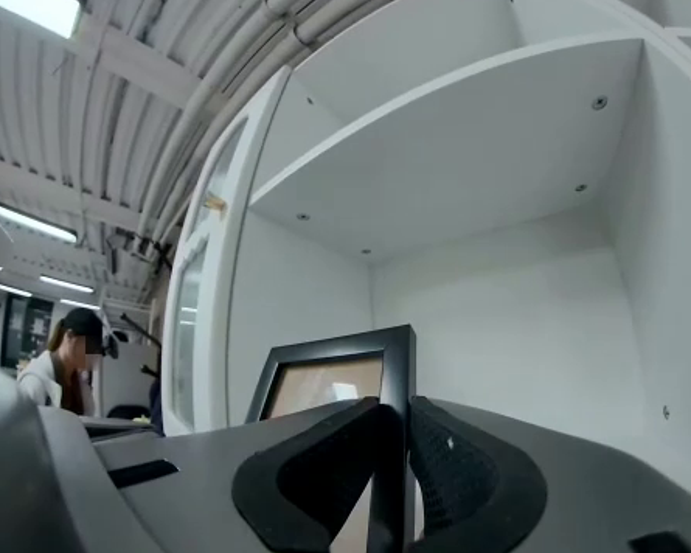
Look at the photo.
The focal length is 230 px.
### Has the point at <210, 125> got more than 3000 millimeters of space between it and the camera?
No.

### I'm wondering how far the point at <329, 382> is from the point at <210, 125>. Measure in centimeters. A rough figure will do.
About 163 centimeters.

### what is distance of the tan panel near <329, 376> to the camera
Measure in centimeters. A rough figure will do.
Depth: 14 centimeters.

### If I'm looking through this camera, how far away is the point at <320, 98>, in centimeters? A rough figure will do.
41 centimeters from the camera.

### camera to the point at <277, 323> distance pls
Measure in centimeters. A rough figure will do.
Around 26 centimeters.

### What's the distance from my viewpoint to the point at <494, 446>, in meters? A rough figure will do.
I'd estimate 0.05 meters.

